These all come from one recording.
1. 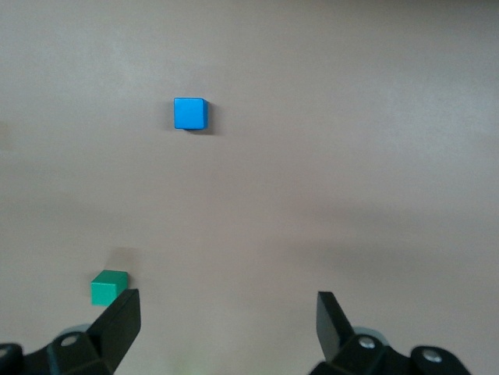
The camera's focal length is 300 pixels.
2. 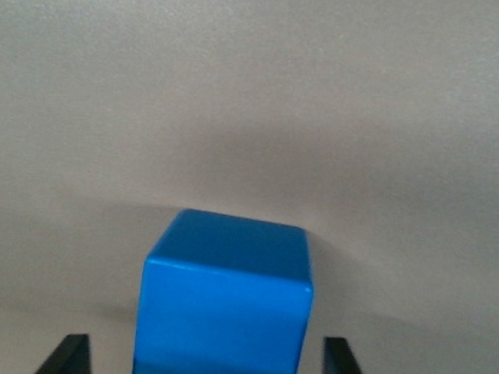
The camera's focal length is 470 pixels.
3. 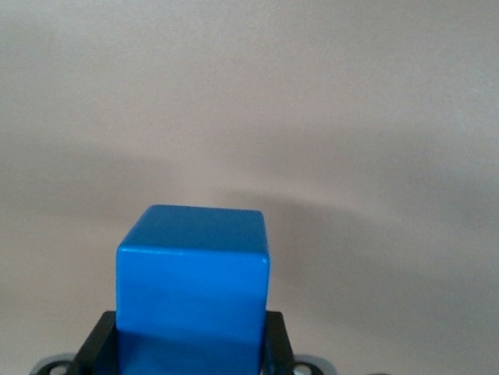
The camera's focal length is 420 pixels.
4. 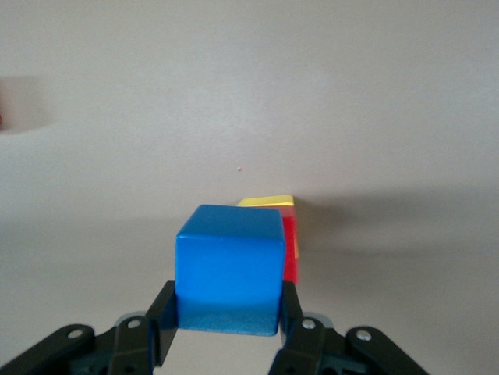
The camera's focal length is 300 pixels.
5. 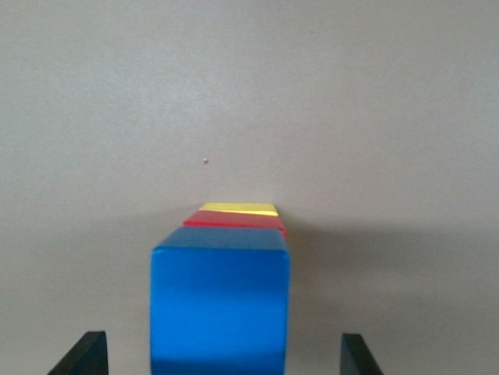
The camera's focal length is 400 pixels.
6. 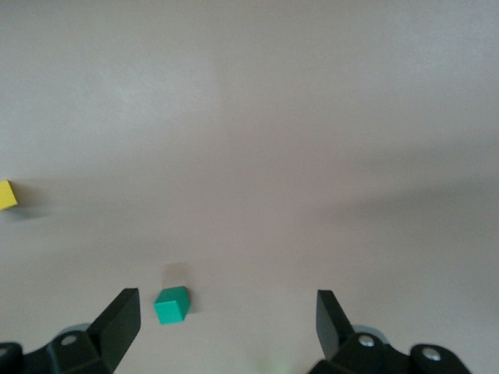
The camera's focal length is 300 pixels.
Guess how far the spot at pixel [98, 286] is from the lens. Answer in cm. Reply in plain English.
Looks like 62.7 cm.
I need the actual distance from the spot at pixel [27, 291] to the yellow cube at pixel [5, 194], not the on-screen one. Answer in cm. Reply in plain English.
I get 22.2 cm.
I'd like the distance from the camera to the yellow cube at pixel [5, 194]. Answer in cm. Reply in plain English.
Somewhere near 57.3 cm.
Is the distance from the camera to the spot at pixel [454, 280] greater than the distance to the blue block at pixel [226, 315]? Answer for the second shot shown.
Yes
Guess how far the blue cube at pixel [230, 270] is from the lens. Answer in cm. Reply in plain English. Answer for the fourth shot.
Roughly 13.4 cm from the viewpoint.
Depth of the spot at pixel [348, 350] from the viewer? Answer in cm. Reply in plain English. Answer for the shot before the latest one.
Estimated at 13.2 cm.
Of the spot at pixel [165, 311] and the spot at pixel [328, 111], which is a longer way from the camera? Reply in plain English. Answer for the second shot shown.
The farther one is the spot at pixel [328, 111].
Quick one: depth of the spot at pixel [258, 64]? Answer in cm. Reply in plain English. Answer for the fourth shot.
Somewhere near 28.4 cm.
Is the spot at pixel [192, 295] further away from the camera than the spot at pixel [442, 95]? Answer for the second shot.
No
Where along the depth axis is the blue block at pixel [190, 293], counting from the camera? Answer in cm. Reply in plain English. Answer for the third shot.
Roughly 13.5 cm from the viewpoint.
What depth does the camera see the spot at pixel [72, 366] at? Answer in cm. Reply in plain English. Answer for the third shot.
11.4 cm from the camera.
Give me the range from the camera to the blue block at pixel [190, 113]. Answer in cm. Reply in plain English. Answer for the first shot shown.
Roughly 49.7 cm from the viewpoint.
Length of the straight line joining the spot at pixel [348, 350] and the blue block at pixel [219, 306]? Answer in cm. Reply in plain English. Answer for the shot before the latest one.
Approximately 4.6 cm.
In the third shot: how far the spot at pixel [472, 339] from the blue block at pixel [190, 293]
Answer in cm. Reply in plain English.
24.3 cm or so.
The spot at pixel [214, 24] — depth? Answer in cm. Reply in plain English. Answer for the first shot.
Estimated at 50.9 cm.
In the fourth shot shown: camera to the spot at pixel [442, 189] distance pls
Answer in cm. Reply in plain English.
Roughly 27.7 cm from the viewpoint.
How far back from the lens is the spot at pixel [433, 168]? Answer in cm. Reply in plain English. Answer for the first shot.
About 55.5 cm from the camera.
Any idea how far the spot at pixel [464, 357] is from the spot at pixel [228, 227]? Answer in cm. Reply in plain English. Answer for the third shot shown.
Around 23.3 cm, point to point.
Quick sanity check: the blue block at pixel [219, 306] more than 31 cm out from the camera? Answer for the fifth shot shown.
No
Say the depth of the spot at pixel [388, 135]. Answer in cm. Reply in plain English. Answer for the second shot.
Estimated at 16.2 cm.
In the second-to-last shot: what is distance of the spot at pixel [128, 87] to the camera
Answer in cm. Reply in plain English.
Roughly 28.0 cm.
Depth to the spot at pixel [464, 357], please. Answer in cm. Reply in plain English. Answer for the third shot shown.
Depth: 29.9 cm.
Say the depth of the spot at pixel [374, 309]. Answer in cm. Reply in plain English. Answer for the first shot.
61.4 cm or so.
